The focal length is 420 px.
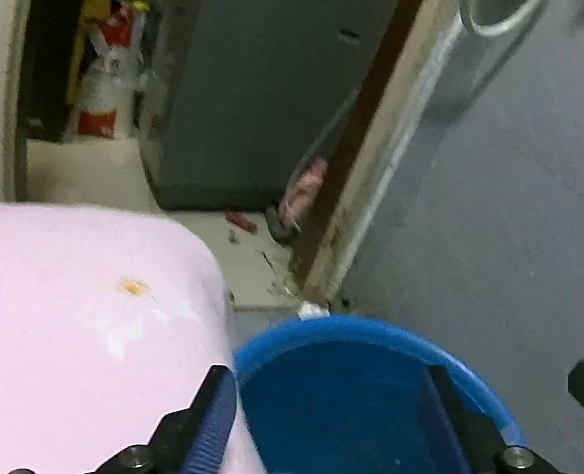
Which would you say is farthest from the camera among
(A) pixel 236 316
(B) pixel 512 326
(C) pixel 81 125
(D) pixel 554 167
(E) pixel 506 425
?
(C) pixel 81 125

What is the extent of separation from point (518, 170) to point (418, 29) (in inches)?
12.78

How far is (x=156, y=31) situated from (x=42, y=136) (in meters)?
0.55

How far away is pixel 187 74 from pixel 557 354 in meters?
0.97

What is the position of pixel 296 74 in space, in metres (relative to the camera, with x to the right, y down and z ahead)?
(0.007, -0.425, 1.044)

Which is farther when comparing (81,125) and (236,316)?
(81,125)

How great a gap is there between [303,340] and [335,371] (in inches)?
2.44

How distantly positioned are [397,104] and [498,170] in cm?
23.2

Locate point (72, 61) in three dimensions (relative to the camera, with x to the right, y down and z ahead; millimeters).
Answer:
(-765, -614, 1223)

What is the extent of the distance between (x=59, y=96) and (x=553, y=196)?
1460 millimetres

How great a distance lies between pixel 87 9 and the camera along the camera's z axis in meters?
1.18

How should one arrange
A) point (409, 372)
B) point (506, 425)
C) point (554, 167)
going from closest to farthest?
point (506, 425) → point (409, 372) → point (554, 167)

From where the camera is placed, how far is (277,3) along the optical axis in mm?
905

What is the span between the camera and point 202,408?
10.2 centimetres

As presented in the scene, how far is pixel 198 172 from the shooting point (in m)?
1.13

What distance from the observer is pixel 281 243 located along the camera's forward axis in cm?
121.3

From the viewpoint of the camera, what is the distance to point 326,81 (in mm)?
1087

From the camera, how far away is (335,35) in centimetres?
101.4

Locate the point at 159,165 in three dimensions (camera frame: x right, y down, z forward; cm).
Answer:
(-35.5, -19.3, 108.0)

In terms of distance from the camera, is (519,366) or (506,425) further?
(519,366)

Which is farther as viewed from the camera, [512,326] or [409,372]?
[512,326]

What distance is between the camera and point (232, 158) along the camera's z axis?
3.720 feet

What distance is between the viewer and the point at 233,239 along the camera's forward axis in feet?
3.82
